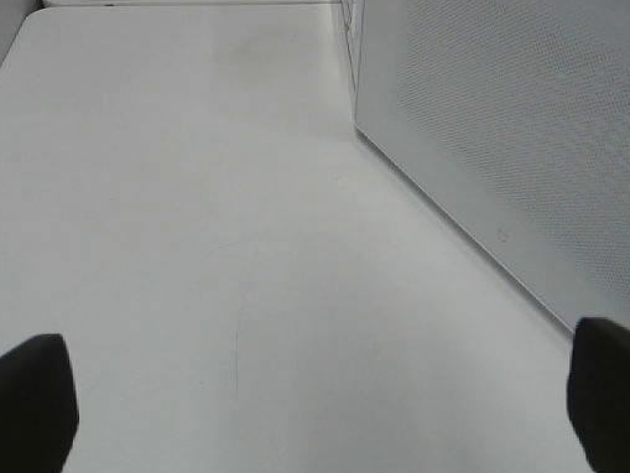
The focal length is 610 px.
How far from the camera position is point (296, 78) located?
2.003 feet

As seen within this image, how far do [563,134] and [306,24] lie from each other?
0.401 meters

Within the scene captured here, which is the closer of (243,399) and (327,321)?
(243,399)

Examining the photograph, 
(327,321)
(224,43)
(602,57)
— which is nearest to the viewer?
(602,57)

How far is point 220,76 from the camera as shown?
614 mm

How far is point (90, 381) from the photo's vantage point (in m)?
0.400

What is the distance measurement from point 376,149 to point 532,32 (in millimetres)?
218

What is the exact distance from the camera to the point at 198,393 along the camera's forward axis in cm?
39.6

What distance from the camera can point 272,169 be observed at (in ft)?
1.730

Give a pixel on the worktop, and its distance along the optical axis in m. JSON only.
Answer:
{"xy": [171, 245], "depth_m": 0.472}

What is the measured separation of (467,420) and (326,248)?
160 mm

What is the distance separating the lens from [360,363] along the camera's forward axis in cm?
40.9

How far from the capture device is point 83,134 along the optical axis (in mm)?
556

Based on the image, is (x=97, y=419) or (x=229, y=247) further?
(x=229, y=247)

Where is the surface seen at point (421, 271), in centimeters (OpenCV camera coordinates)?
(7.9, 2.6, 45.7)

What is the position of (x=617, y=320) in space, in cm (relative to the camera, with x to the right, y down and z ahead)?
(18.4, 5.1, 37.8)

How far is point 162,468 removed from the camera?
36.6 centimetres

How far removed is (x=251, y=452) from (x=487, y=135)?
0.250 meters
